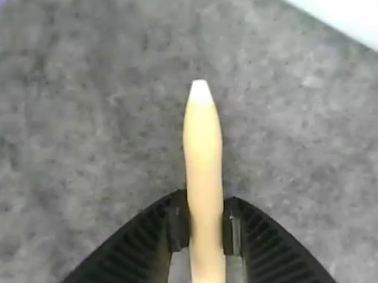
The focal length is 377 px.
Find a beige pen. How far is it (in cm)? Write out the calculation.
Pixel: (203, 144)
Edge pixels: (189, 213), (223, 212)
Size in pixels = √((223 − 189)² + (213 − 212)²) = 34 px
Real size ≈ 1.0 cm
Depth = focal length × real size / size in pixels = 377 × 1.0 / 34 = 11.1 cm
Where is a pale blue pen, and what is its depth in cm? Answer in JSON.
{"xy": [358, 11], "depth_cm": 10.2}
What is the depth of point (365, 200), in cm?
12.5
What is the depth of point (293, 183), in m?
0.122
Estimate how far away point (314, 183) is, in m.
0.123
